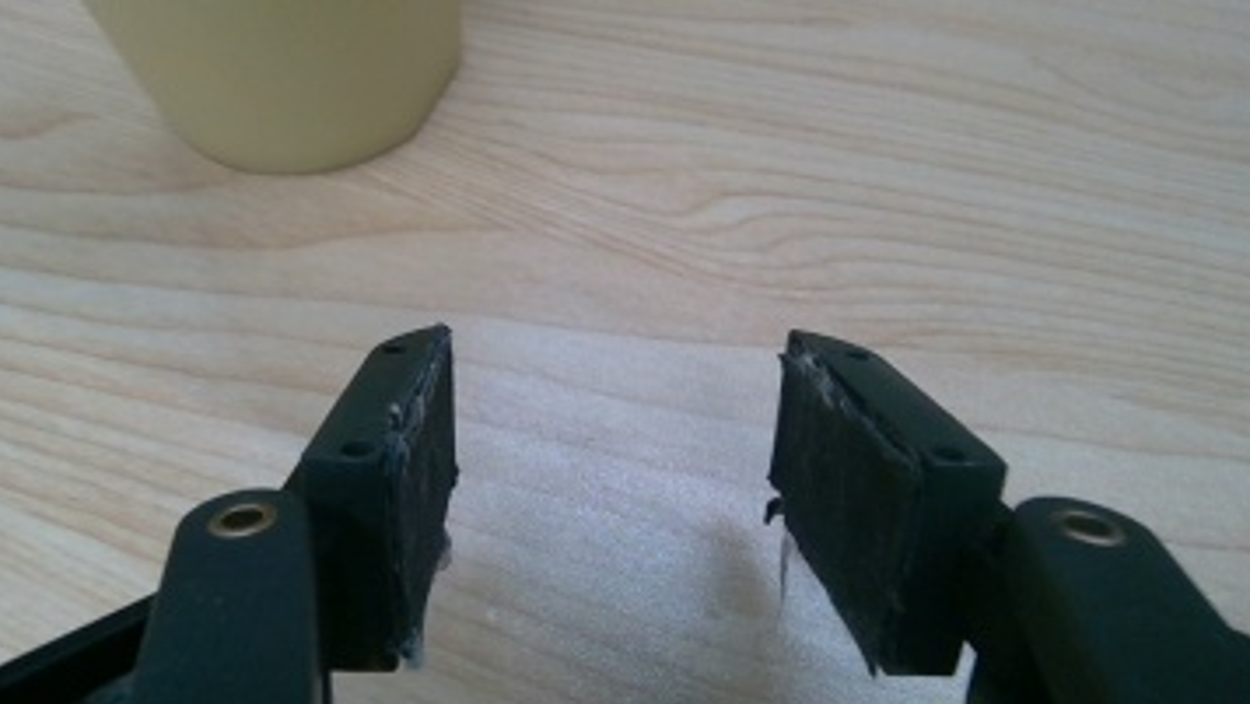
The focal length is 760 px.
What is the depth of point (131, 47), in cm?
14.6
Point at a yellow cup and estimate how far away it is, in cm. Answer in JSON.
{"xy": [285, 40], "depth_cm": 13.8}
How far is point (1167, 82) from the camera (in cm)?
17.7
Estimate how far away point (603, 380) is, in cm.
13.6
